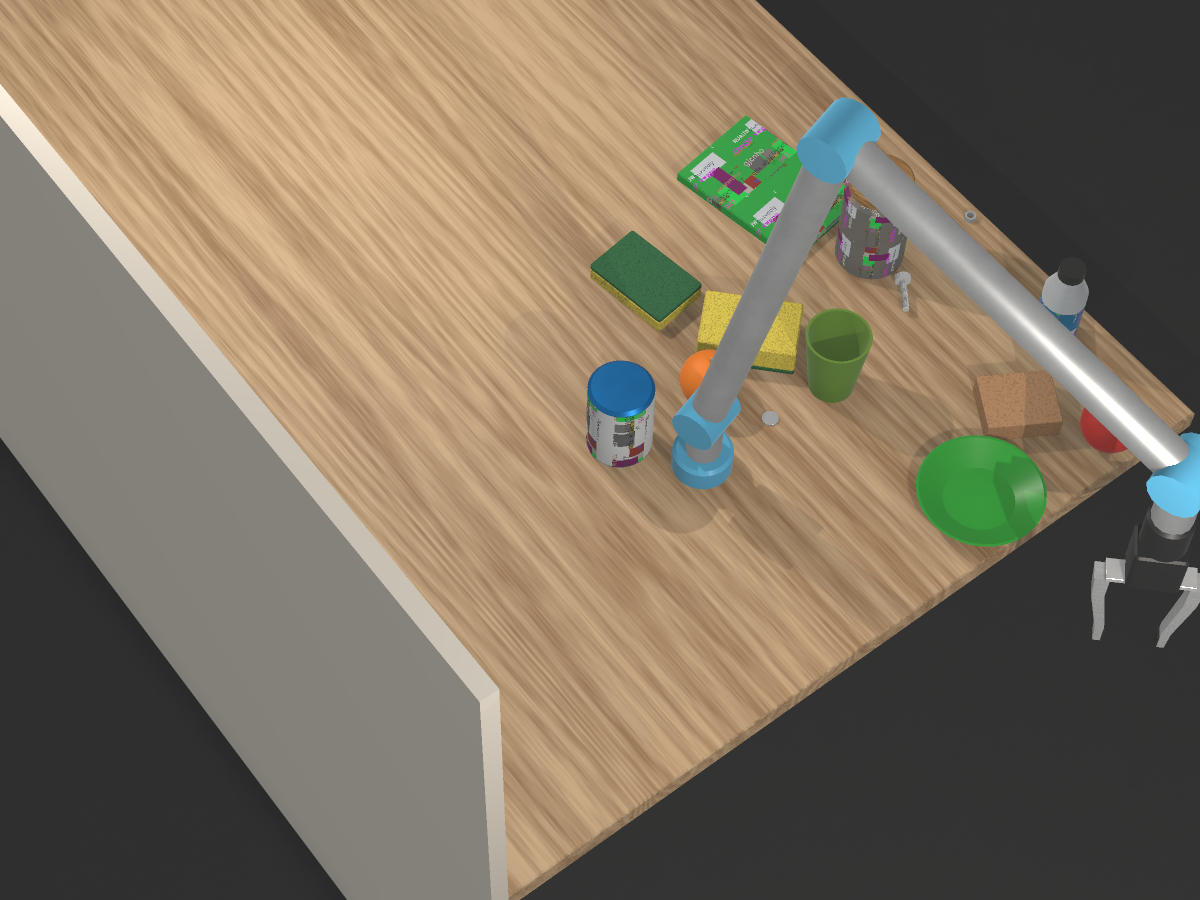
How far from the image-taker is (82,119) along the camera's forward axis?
2954 millimetres

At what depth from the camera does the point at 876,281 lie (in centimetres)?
284.1

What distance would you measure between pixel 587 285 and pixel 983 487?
518 millimetres

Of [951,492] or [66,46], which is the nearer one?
[951,492]

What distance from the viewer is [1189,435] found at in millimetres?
2163

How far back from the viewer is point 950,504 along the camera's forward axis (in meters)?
2.67

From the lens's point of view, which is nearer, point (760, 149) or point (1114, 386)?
point (1114, 386)

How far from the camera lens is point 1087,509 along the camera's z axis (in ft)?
11.14

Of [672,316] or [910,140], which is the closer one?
[672,316]

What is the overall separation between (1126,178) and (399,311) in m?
1.40

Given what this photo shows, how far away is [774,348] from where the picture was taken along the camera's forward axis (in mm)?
2738

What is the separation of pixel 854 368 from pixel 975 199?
1.09 m

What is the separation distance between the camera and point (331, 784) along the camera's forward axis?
8.997 feet

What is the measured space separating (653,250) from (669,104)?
24.5cm

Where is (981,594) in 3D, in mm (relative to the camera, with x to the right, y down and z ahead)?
(522, 198, 3320)

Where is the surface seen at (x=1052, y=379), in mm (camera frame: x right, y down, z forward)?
(510, -80, 2736)

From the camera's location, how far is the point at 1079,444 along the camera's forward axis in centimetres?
272.4
